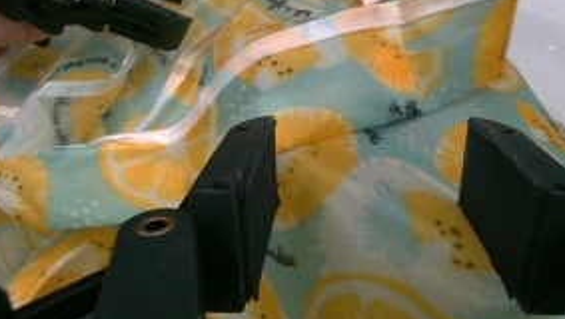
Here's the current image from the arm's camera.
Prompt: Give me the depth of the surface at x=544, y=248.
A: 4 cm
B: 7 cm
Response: B

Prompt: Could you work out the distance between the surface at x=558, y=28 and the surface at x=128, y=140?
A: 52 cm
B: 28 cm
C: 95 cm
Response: B

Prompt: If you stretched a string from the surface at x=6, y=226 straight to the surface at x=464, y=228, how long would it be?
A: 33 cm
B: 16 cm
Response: B

